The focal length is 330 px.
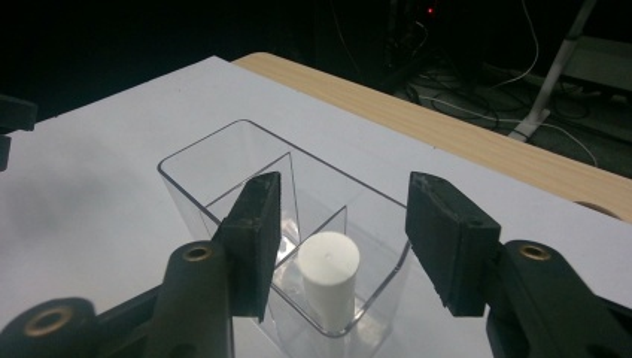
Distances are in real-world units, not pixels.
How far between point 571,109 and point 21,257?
6.095ft

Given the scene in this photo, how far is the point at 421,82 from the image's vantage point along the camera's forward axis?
1674 mm

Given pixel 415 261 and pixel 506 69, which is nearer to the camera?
pixel 415 261

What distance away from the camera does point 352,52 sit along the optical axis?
4.399 feet

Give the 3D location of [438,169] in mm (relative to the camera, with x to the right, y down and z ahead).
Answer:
(117, -9, 307)

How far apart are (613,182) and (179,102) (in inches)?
19.47

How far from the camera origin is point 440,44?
5.564 feet

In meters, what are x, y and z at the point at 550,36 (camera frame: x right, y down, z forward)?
(1.011, -0.610, 1.381)

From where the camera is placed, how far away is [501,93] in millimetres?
1561

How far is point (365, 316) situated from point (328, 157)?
0.218m

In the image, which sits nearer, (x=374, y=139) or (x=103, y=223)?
(x=103, y=223)

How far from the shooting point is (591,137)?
4.216 feet

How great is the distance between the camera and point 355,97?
456 mm

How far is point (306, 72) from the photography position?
1.716ft

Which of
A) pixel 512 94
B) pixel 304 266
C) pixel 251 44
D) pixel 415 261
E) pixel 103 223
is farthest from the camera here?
pixel 512 94

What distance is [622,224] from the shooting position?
24.7 centimetres

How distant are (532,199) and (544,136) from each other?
1.295m

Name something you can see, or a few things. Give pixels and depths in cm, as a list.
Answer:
- white cylinder [328,270]: 13.1 cm
